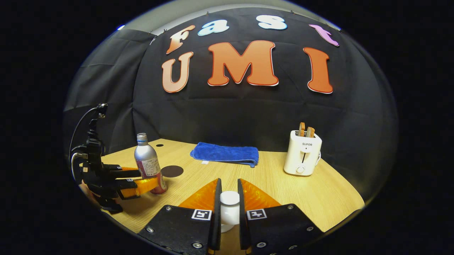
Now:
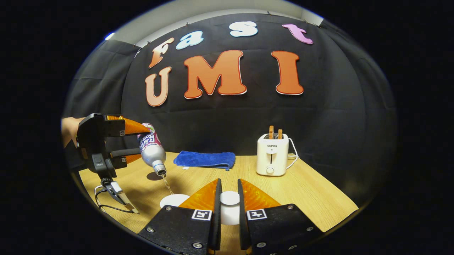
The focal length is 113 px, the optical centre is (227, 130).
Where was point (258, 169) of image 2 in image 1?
[286, 168]
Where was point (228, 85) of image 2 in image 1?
[259, 75]
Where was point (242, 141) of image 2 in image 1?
[267, 136]
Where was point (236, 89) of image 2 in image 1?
[267, 79]
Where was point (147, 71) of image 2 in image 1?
[164, 56]
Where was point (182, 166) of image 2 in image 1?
[200, 160]
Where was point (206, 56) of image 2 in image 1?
[234, 43]
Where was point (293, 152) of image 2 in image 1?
hidden
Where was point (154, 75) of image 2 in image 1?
[173, 60]
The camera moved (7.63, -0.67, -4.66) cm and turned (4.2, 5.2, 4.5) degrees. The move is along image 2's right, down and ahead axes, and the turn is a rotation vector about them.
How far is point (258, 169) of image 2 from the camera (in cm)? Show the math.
Same point in image 1: (286, 168)
Lens distortion: too large to triangulate
Depth by eye ≈ 40.0 cm
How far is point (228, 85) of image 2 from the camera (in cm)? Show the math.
Same point in image 1: (259, 75)
Lens distortion: too large to triangulate
Depth by eye ≈ 51.9 cm
